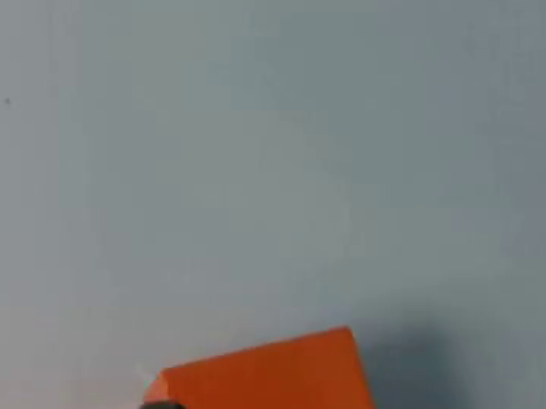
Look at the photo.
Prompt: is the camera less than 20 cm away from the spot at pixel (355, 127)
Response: nope

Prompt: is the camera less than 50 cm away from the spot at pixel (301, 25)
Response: yep

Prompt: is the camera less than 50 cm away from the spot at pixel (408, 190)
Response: yep

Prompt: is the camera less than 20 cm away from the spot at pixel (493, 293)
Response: nope

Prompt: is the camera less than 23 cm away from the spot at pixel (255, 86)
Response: nope

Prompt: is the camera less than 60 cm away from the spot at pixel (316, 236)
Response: yep

